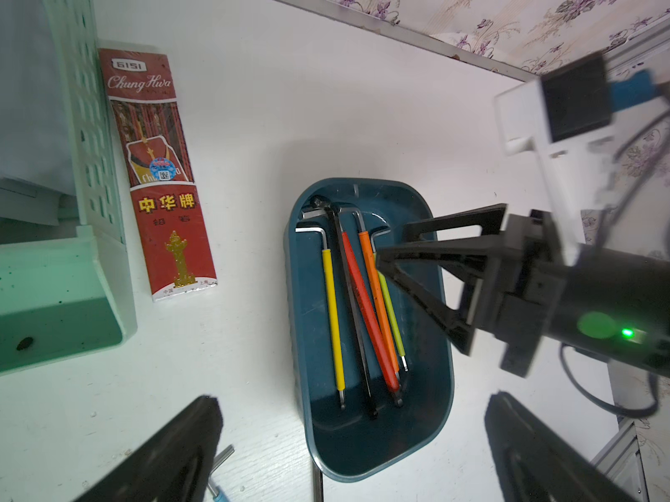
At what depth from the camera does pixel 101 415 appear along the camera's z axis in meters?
0.23

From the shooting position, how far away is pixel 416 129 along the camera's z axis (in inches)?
15.71

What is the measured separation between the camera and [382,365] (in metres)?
0.32

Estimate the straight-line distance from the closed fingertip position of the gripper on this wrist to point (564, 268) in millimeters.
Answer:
120

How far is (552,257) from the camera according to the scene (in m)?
0.14

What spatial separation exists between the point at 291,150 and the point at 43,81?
18.6 cm

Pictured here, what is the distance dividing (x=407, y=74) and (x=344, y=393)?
0.41m

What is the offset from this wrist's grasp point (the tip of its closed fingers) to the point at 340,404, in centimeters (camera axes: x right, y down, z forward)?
(0.0, 10.4, 20.7)

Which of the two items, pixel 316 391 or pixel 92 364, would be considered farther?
pixel 316 391

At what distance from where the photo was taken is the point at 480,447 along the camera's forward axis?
0.39 metres

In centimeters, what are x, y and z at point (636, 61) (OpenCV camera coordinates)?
(62.5, -36.7, 53.3)

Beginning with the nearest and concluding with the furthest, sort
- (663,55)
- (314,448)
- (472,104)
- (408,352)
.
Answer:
(314,448) < (408,352) < (472,104) < (663,55)

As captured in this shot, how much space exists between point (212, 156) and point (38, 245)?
6.05 inches

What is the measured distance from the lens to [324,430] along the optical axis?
0.29 metres

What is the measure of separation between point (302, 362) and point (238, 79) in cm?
26.9

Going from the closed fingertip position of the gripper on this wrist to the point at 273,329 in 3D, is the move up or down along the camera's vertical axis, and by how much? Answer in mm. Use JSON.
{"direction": "down", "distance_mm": 24}

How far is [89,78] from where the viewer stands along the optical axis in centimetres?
21.1

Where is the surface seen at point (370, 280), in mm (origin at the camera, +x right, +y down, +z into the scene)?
(43, 32, 332)

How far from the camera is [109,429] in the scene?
229 millimetres

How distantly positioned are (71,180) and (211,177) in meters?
0.10

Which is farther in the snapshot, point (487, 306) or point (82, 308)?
point (82, 308)

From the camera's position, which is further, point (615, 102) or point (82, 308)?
point (82, 308)

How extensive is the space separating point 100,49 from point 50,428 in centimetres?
27.0

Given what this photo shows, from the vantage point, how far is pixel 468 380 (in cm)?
39.0

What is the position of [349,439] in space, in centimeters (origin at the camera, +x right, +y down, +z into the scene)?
(1.5, 17.4, 27.9)

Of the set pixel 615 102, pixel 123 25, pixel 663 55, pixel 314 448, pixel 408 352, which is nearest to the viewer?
pixel 615 102

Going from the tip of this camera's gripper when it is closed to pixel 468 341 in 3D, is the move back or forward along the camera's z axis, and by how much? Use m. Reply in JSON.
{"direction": "forward", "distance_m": 0.066}
